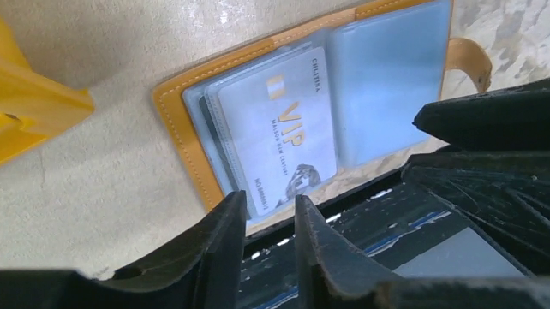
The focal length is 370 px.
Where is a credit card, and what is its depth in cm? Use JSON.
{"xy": [274, 102], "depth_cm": 17.3}
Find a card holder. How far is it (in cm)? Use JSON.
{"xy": [365, 26], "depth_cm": 17.6}
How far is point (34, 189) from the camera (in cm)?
15.2
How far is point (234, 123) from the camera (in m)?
0.168
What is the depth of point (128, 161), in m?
0.166
